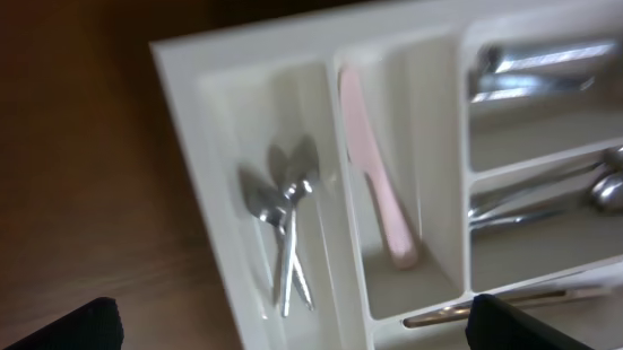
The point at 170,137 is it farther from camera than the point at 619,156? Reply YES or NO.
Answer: NO
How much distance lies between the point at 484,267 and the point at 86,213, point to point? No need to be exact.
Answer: Somewhere around 313 millimeters.
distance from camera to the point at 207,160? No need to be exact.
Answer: Somewhere near 220 millimeters.
